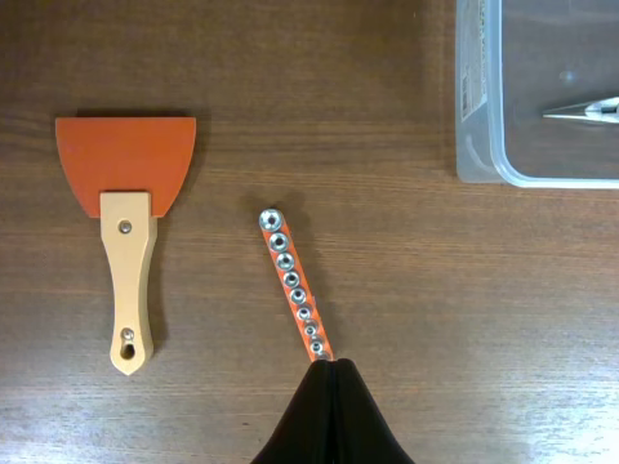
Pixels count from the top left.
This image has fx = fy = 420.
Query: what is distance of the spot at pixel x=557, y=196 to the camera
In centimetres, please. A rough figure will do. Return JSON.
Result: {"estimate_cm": 31}
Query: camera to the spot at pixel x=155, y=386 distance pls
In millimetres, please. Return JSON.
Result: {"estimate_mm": 319}
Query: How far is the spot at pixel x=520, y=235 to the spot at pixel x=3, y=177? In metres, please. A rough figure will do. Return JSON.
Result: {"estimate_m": 0.39}
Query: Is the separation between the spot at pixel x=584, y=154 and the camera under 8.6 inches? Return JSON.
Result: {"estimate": false}
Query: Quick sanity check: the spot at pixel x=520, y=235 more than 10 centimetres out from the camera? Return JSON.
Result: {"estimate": true}
